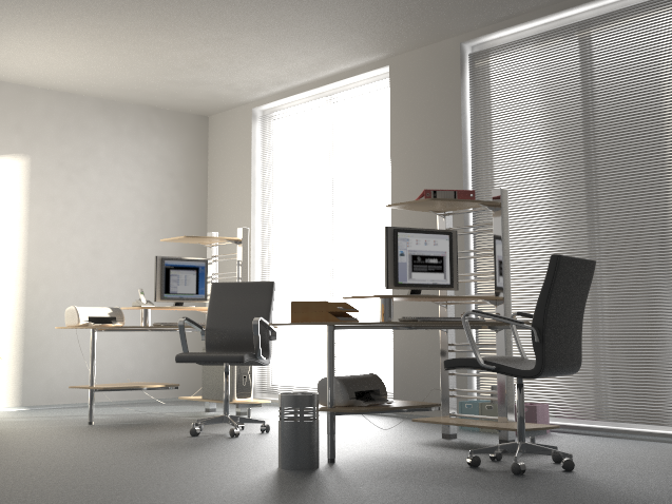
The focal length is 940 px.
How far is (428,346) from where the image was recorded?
7377mm

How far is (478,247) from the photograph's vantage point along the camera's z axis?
7125mm

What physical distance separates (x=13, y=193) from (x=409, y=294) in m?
4.54

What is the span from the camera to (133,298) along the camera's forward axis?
9290mm

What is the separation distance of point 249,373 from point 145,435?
143 cm

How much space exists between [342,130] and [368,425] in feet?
9.58

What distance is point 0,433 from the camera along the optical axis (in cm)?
645

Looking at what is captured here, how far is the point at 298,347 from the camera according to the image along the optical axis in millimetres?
8721

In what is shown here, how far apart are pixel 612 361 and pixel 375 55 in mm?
3227

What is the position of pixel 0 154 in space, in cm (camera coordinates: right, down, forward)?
(-306, -89, 850)

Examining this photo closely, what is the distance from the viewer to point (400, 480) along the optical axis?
4366mm

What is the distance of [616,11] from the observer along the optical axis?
20.6ft

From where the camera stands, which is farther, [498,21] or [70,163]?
[70,163]

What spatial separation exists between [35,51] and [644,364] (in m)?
5.30

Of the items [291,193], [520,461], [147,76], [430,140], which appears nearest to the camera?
[520,461]

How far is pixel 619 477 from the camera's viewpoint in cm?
443

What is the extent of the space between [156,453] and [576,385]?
2.86 metres

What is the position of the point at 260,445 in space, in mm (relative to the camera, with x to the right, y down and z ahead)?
(-460, 1171, 5726)

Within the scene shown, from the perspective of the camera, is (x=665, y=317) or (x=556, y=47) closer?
(x=665, y=317)

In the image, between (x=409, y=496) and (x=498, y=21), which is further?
(x=498, y=21)

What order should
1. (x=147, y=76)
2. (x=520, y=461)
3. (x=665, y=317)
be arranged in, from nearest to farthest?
(x=520, y=461) < (x=665, y=317) < (x=147, y=76)

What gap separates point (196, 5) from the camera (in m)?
6.59

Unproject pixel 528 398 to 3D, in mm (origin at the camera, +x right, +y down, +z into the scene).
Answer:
(1365, 1036, 6711)
